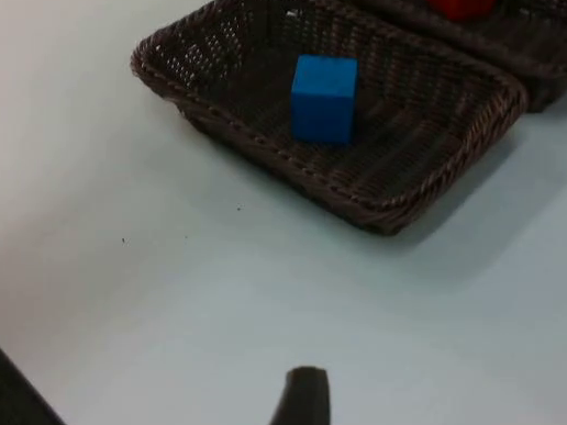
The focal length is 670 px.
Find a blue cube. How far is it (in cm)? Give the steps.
Position in the image: (324, 85)
Edge pixels: (319, 142), (327, 56)
Apparent size = sqrt((327 - 319)**2 + (142 - 56)**2) = 86 px
Actual size ~ 7.0 cm
Depth = focal length * actual size / apparent size = 670 * 7.0 / 86 = 54.5 cm
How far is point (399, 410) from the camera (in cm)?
41.4
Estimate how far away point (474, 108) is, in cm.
54.7
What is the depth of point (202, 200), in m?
0.54
